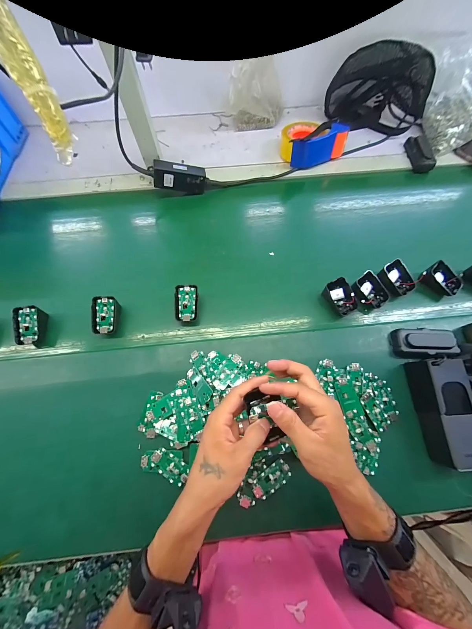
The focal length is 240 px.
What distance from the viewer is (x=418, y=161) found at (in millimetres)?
607

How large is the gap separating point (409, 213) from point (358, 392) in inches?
18.18

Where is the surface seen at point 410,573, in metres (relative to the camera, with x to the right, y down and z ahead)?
(0.187, 0.278, 0.256)

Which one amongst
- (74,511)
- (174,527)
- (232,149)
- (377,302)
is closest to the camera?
(174,527)

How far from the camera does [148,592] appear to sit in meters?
0.24

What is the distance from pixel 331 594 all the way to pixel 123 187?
0.80 meters

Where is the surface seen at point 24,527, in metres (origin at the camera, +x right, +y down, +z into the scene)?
(-0.314, 0.316, 0.356)

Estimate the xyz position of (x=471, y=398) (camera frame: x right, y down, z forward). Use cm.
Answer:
(35.7, 12.7, 36.3)

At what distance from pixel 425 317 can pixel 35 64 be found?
609 millimetres

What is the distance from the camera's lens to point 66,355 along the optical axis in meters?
0.43

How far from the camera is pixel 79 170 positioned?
621 mm

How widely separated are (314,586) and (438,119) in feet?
3.20

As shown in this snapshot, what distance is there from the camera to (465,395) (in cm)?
36.4

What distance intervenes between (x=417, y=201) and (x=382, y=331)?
14.53 inches

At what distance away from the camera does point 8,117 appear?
62.8cm

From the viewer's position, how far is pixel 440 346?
0.43m

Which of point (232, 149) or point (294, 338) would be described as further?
point (232, 149)

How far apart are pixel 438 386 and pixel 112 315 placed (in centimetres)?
55.5

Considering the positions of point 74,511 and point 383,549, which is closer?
point 383,549

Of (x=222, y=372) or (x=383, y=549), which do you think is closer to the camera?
(x=383, y=549)

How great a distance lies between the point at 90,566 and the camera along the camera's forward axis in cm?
59.0

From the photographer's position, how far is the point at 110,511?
0.38m

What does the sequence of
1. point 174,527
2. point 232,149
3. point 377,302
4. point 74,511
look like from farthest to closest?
point 232,149 > point 377,302 > point 74,511 > point 174,527
